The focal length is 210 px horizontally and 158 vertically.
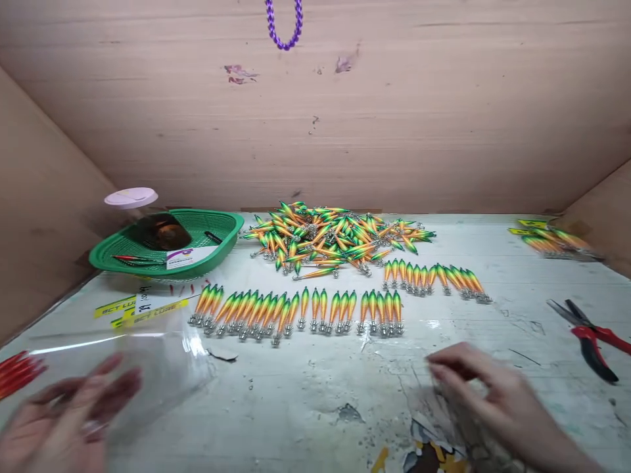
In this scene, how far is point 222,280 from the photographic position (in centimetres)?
45.4

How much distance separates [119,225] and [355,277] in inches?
23.95

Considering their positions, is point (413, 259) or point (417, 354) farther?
point (413, 259)

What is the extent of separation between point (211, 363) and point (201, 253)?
29.5cm

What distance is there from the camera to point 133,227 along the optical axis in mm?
491

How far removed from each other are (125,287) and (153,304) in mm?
105

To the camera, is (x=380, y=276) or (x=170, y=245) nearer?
(x=380, y=276)

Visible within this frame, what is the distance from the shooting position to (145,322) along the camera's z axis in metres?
0.374

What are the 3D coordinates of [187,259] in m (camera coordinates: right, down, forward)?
(-0.295, 0.070, 0.477)

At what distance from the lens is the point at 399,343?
1.108 feet

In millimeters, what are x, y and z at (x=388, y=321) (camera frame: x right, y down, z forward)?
(129, 200, 363)

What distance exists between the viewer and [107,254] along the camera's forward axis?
0.459m

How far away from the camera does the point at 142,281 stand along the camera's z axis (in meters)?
0.463

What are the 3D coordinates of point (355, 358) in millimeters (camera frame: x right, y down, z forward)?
(63, 252, 318)

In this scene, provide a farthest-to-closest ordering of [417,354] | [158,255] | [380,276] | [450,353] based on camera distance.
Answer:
[158,255] → [380,276] → [417,354] → [450,353]

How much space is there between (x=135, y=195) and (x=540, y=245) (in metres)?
0.977

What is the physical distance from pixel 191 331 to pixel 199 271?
0.474 ft

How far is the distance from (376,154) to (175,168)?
1.531ft

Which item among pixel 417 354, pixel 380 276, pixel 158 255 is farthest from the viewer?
pixel 158 255

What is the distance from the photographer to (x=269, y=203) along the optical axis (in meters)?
0.549

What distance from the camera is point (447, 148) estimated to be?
43.1cm

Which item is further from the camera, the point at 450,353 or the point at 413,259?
the point at 413,259

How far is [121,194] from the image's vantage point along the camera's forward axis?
0.423 m
